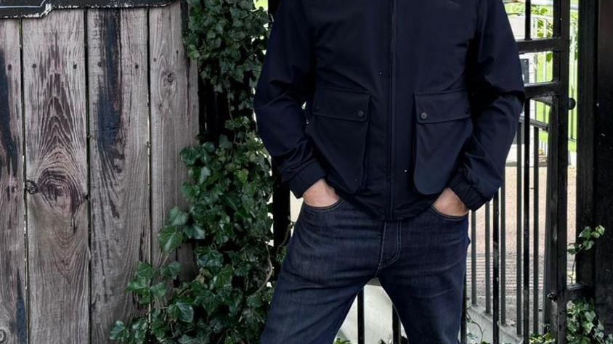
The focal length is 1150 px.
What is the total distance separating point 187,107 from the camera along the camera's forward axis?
369cm

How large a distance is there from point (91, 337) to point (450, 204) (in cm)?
127

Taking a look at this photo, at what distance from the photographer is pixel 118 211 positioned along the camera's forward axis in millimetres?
3664

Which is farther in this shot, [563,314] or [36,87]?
[563,314]

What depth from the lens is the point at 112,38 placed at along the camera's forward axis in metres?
3.56

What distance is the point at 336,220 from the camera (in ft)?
10.6

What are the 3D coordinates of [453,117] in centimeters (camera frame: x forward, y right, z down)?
(321, 41, -15)

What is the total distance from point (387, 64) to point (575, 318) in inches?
71.2

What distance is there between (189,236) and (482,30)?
1115mm

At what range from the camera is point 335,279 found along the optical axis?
3.29 m

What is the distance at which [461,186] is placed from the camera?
319cm

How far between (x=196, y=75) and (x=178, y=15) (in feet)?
0.65

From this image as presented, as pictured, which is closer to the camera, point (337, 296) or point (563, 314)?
point (337, 296)

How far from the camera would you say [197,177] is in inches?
143

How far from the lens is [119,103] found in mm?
3604

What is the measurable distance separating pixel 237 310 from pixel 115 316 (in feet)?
1.29

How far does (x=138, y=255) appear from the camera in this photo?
12.2 feet

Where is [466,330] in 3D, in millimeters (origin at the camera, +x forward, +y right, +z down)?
(4287, 596, 590)

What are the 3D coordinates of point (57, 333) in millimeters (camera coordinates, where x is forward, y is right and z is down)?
(3657, -784, 508)

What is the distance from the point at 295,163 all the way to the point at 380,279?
446mm

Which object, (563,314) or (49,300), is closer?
(49,300)
